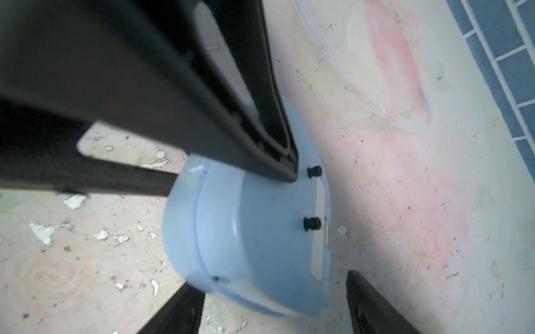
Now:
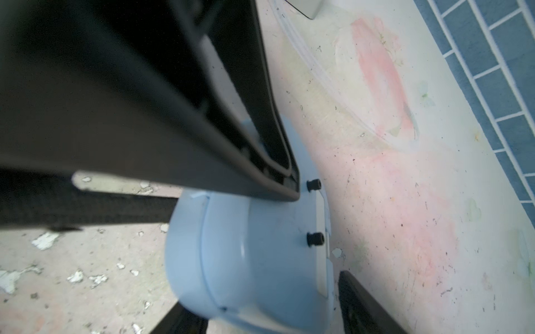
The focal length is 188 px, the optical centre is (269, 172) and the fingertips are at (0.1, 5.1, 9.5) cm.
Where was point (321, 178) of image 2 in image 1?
[327, 159]
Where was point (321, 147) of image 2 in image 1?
[329, 127]
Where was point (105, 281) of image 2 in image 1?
[126, 241]
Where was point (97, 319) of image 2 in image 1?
[120, 273]
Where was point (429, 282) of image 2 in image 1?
[435, 265]
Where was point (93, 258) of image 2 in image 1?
[116, 220]
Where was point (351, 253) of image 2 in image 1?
[356, 232]
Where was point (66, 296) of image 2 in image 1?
[94, 251]
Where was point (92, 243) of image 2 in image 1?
[115, 206]
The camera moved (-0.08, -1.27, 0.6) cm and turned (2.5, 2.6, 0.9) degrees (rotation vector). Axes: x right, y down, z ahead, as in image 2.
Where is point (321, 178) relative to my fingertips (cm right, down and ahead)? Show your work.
In image 1: (327, 159)
Lens distortion: small, but non-square pixels can throw off triangulation
Depth ~ 20.1 cm
Right of the camera ~ 5.5 cm
Down from the camera ~ 0.5 cm
Offset = (right, down, depth) - fingertips = (5.5, 0.5, 20.1) - (0.1, 5.1, 9.5) = (5.4, -4.6, 10.6) cm
If I closed now, would that point be between the fingertips? no
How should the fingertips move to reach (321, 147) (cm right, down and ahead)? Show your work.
In image 1: (329, 127)
Lens distortion: small, but non-square pixels can throw off triangulation
Depth ~ 20.7 cm
Right of the camera ~ 5.7 cm
Down from the camera ~ -2.6 cm
Offset = (right, down, depth) - fingertips = (5.7, -2.6, 20.7) - (0.1, 5.1, 9.5) = (5.6, -7.7, 11.2) cm
If I closed now, would that point be between the fingertips? no
